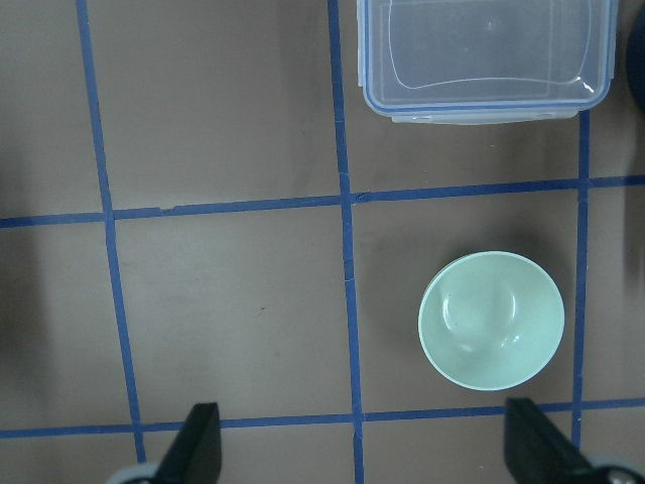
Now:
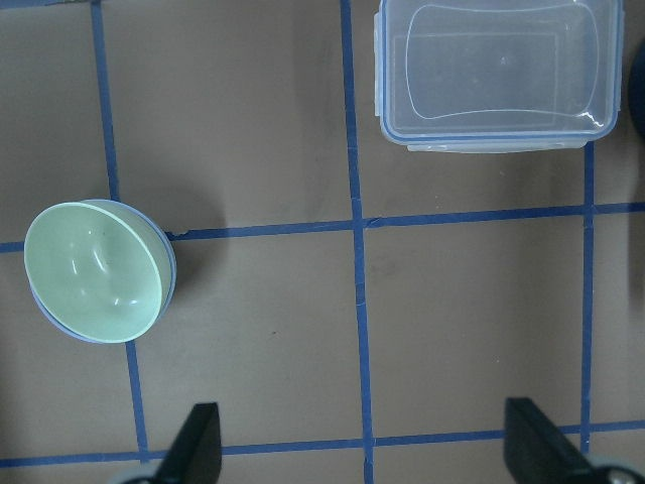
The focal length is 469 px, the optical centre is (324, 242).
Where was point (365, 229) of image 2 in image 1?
[353, 204]
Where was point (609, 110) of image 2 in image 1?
[601, 77]
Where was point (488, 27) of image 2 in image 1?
out of view
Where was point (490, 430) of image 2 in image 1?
[480, 406]
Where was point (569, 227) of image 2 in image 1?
[563, 201]
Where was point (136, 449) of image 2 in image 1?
[130, 422]
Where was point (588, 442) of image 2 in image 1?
[579, 419]
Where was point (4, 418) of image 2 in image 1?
[1, 391]
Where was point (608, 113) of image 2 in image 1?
[600, 81]
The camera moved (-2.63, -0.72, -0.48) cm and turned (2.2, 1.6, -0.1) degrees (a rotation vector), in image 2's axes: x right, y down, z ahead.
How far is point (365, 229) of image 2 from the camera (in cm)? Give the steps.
In image 1: (353, 204)
Lens distortion: small
Without the rotation = (353, 204) rotated by (-2.2, -1.6, 0.1) degrees = (340, 222)
Disparity in x = 340 - 365 = -25 px
Pixels from centre = 340 - 324 = 16 px
Depth = (focal length * move right - pixels from centre * move ahead) / disparity = (469 * (-2.63) - 16 * (-0.48)) / (-25) = (-1233.47 - (-7.68)) / (-25) = -1225.79 / (-25) = 49.0 cm
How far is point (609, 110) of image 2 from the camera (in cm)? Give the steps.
In image 1: (601, 77)
Lens distortion: small
Without the rotation = (601, 77) rotated by (-2.2, -1.6, 0.1) degrees = (581, 100)
Disparity in x = 581 - 609 = -28 px
Pixels from centre = 581 - 324 = 257 px
Depth = (focal length * move right - pixels from centre * move ahead) / disparity = (469 * (-2.63) - 257 * (-0.48)) / (-28) = (-1233.47 - (-123.36)) / (-28) = -1110.11 / (-28) = 39.6 cm
